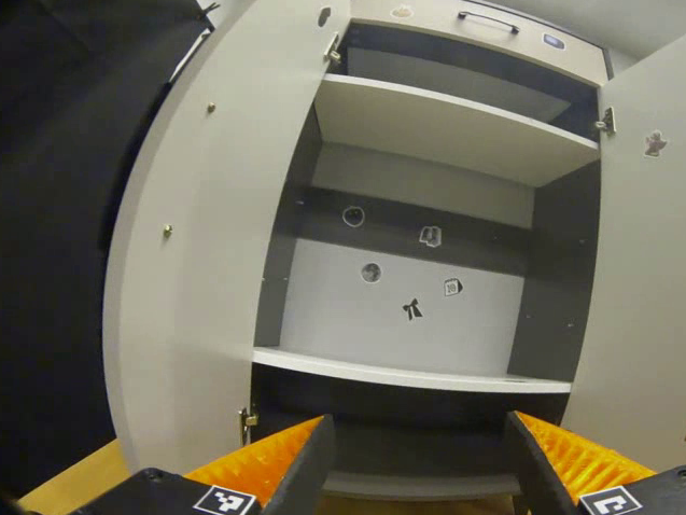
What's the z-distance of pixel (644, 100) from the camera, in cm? 27.5 cm
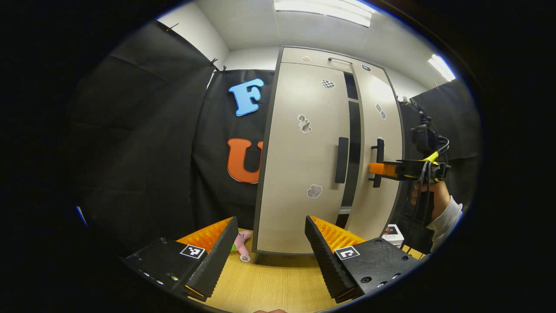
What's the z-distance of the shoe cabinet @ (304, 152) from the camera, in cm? 37.3 cm
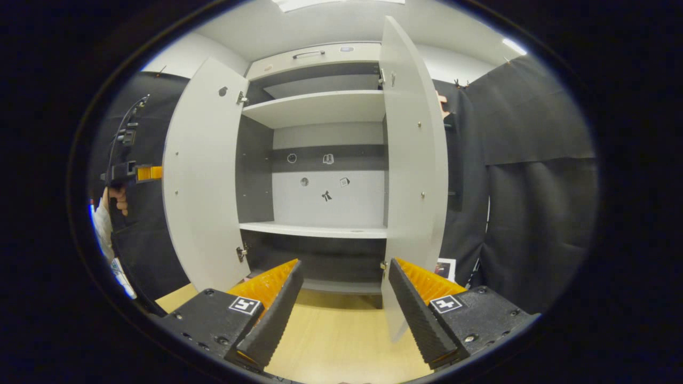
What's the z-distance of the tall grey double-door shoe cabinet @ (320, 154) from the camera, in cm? 68.6 cm
